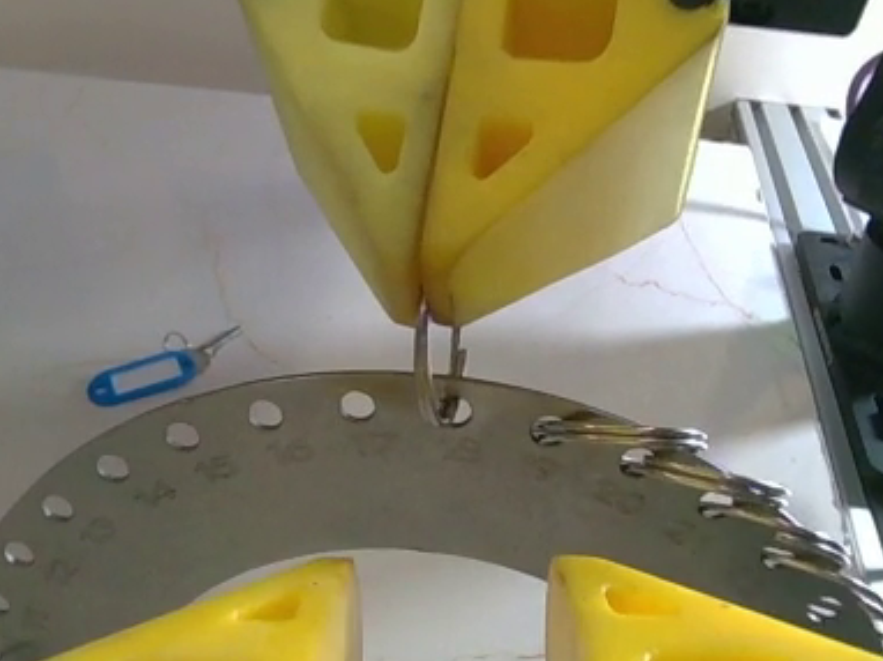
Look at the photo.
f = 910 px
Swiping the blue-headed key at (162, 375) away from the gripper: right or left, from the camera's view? left
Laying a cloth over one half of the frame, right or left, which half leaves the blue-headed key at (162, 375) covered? left
